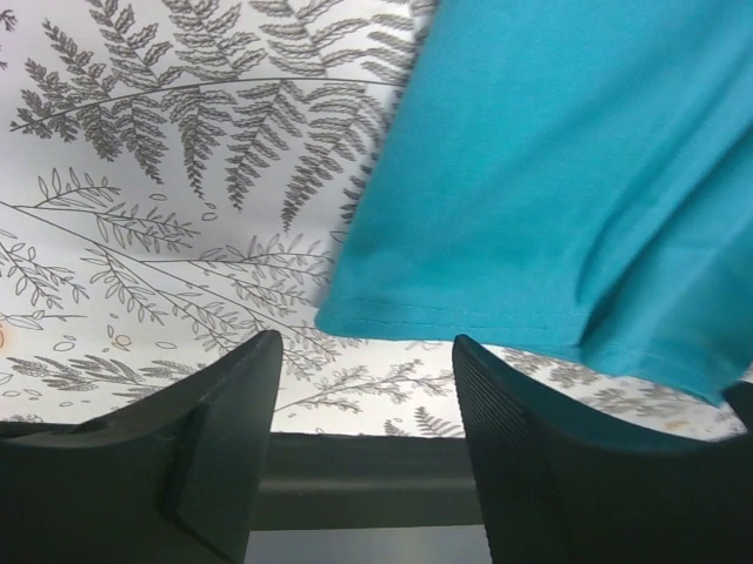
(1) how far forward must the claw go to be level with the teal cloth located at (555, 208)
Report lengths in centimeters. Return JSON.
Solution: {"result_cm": 4.5}
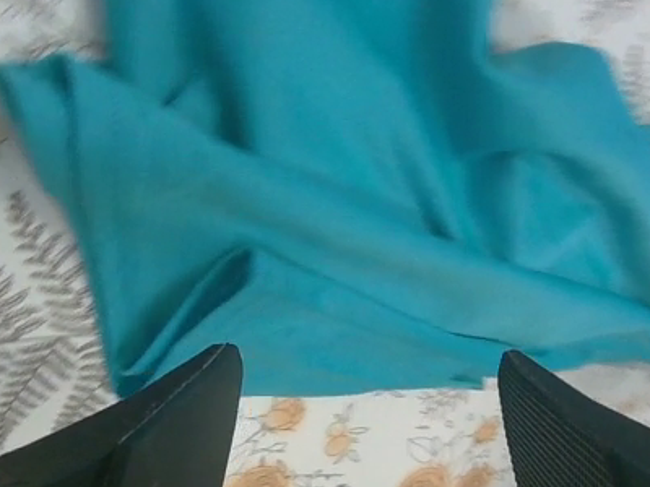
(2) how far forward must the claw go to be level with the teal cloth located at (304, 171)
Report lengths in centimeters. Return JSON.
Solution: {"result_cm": 7.8}
